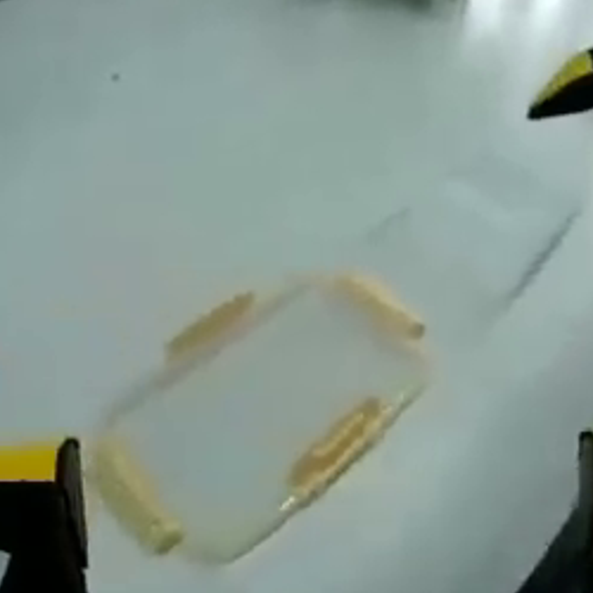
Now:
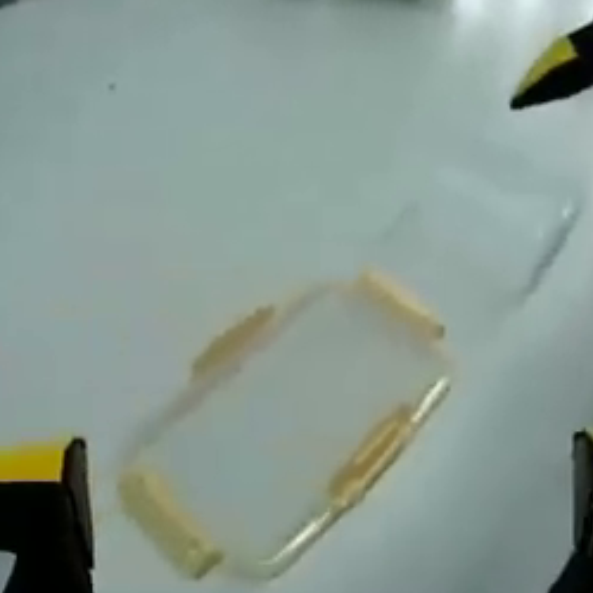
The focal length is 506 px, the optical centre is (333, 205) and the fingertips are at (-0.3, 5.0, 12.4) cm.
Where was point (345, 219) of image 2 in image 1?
[334, 218]
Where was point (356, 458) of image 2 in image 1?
[320, 450]
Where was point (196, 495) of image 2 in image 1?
[164, 475]
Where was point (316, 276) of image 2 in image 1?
[300, 270]
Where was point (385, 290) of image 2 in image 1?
[368, 292]
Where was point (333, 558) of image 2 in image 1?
[295, 547]
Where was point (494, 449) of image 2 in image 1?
[465, 450]
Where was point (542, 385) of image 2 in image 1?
[519, 389]
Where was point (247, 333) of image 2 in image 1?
[225, 320]
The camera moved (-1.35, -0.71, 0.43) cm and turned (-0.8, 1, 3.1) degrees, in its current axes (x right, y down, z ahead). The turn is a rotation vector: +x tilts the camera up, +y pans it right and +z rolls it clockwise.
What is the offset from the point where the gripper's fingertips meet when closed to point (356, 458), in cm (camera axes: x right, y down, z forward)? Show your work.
Match in image 1: (320, 450)
Lens distortion: large, but it has little effect on this depth
Without the rotation = (320, 450) rotated by (0.8, -1, -3.1) degrees = (324, 442)
Shift in x = 324 − 356 = -32 px
Pixels from centre = 324 − 333 = -9 px
Depth = (focal length × move right − pixels from centre × move ahead) / shift = (506 × (-1.35) − (-9) × 0.43) / (-32) = (-683.1 − (-3.87)) / (-32) = -679.23 / (-32) = 21.2 cm
Right of the camera ≈ 1.1 cm
Down from the camera ≈ 11.7 cm
Offset = (right, down, depth) − fingertips = (1.1, 11.7, 21.2) − (-0.3, 5.0, 12.4) = (1.4, 6.7, 8.8) cm
Between the fingers? no
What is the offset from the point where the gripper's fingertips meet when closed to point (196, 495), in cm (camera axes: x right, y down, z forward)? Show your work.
Match in image 1: (164, 475)
Lens distortion: too large to triangulate
Depth by eye ≈ 21.7 cm
Right of the camera ≈ -6.9 cm
Down from the camera ≈ 14.5 cm
Offset = (right, down, depth) − fingertips = (-6.9, 14.5, 21.7) − (-0.3, 5.0, 12.4) = (-6.6, 9.5, 9.3) cm
Between the fingers? no
